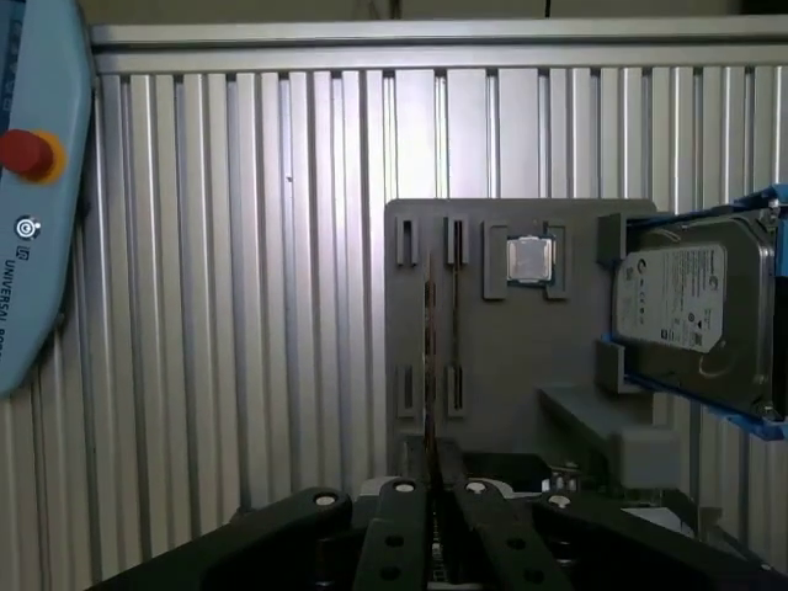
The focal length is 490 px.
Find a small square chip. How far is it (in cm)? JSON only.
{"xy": [530, 259], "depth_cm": 35.7}
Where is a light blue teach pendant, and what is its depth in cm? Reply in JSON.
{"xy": [37, 185], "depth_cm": 33.4}
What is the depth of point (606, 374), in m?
0.349
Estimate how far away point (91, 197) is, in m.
0.365
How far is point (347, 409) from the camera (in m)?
0.378
